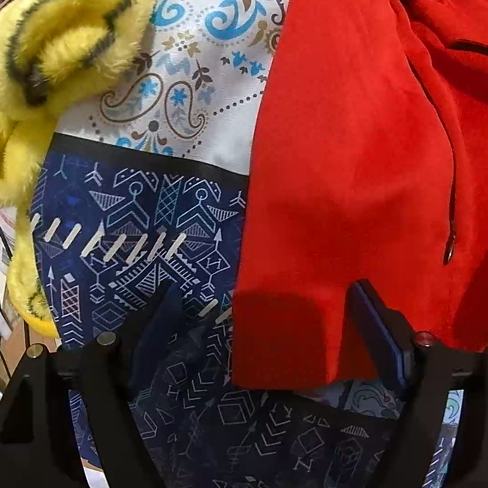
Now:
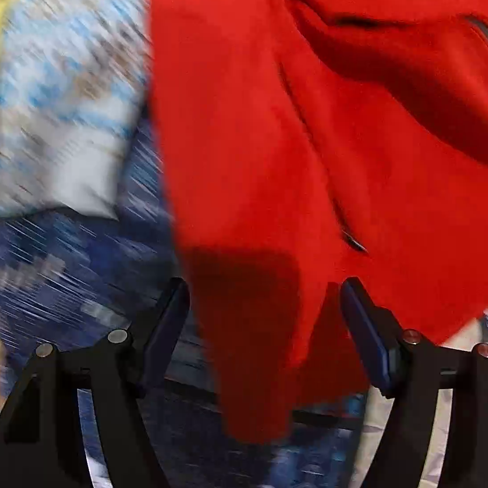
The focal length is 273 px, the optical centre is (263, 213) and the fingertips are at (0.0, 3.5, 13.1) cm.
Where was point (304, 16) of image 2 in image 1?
[425, 35]
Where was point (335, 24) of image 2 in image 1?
[452, 46]
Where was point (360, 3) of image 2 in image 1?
[470, 29]
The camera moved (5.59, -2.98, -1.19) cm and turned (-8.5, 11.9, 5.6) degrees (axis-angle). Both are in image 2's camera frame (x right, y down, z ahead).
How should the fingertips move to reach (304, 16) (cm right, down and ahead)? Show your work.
Match in image 1: (425, 35)
Lens distortion: too large to triangulate
Depth ≈ 16.9 cm
Right of the camera ≈ 3.1 cm
Down from the camera ≈ -15.2 cm
From the fingertips = (right, down, depth) − fingertips = (3.1, -15.2, 16.9) − (0.0, 3.5, 13.1) = (3.1, -18.7, 3.8) cm
Between the fingers? no
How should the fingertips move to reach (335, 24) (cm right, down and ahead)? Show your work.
Match in image 1: (452, 46)
Lens distortion: too large to triangulate
Depth ≈ 16.8 cm
Right of the camera ≈ 5.5 cm
Down from the camera ≈ -14.6 cm
From the fingertips = (right, down, depth) − fingertips = (5.5, -14.6, 16.8) − (0.0, 3.5, 13.1) = (5.5, -18.1, 3.7) cm
Between the fingers? no
